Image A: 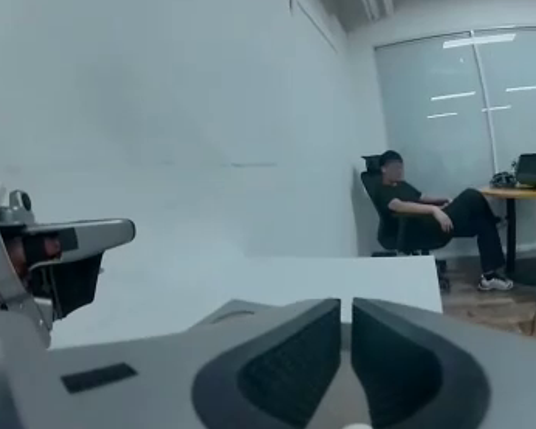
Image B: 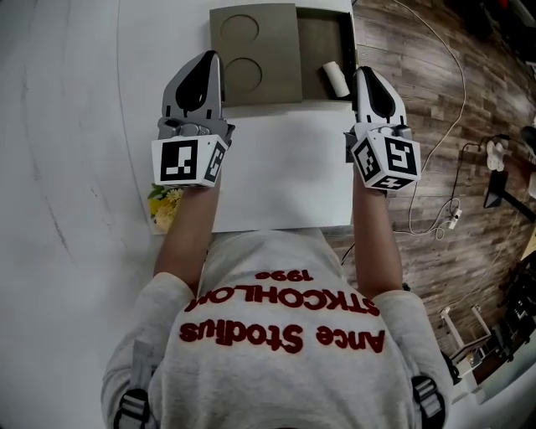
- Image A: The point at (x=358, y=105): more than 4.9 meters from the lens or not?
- no
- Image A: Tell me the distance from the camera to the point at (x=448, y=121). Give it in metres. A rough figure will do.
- about 1.6 meters
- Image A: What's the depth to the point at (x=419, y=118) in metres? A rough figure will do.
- about 1.8 meters
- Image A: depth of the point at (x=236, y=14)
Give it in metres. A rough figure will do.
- about 0.8 meters
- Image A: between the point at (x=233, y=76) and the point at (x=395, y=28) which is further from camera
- the point at (x=395, y=28)
